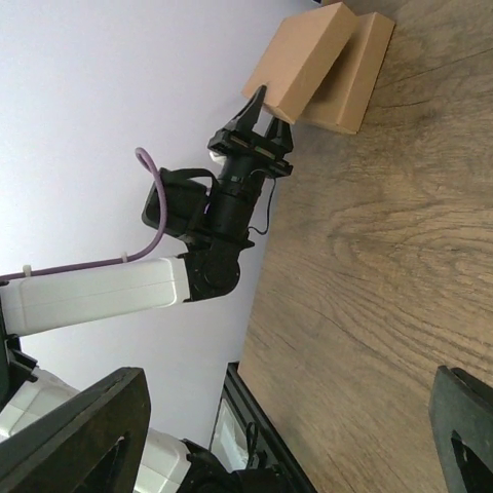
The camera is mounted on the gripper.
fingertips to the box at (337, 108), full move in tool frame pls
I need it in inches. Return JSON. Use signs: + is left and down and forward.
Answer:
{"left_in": -2.3, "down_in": -0.7, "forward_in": 17.5}
